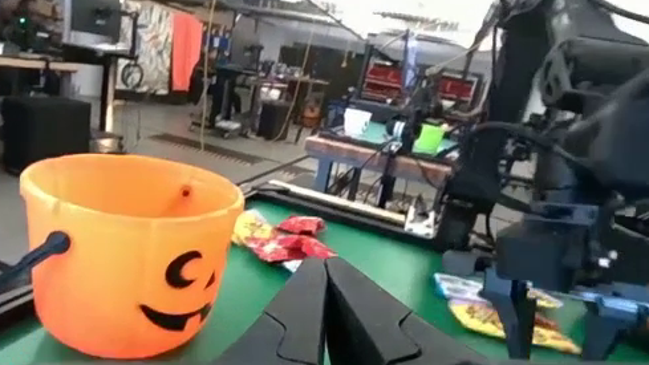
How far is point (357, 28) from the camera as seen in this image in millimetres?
5406

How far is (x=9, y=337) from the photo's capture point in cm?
32.1

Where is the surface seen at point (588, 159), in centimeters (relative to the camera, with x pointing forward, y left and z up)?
(29.2, -17.0, 1.4)

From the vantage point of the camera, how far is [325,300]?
8.1 cm

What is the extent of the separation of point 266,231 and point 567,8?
0.44 m

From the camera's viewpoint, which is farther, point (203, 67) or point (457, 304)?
point (203, 67)

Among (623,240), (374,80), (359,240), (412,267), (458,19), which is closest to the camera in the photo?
(623,240)

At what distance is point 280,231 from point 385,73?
4.29 m

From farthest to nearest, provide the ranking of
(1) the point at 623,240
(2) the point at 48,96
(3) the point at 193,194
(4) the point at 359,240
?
(2) the point at 48,96
(4) the point at 359,240
(1) the point at 623,240
(3) the point at 193,194

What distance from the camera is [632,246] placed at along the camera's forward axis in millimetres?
535

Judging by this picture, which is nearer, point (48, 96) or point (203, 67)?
point (48, 96)

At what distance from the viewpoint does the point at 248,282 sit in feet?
1.63

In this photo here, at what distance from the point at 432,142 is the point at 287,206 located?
4.772 feet

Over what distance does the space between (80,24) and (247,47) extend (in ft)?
7.91

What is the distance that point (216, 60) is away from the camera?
223.28 inches

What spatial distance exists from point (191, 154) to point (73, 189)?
4375mm

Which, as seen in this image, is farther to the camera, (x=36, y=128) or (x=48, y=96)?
(x=48, y=96)

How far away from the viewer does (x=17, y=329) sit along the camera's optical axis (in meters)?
0.33

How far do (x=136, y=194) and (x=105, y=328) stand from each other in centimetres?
16.3

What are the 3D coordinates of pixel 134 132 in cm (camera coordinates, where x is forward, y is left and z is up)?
(483.6, 219.8, 58.5)

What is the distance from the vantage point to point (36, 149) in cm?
302.4

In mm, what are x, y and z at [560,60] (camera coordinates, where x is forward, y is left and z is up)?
(356, -184, 95)

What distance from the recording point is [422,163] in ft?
6.03
